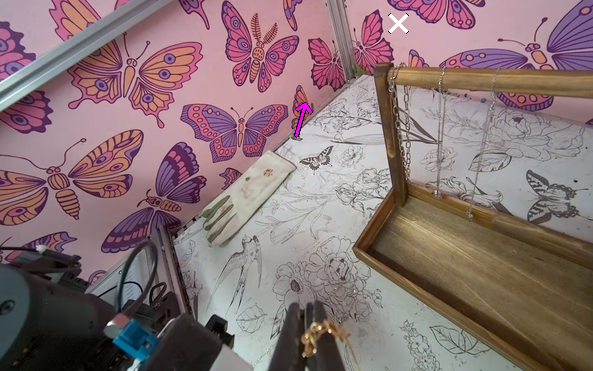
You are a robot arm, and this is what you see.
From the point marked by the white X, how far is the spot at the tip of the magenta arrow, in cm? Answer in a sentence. I get 31.9 cm.
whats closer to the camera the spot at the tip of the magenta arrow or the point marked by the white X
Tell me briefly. Looks like the point marked by the white X.
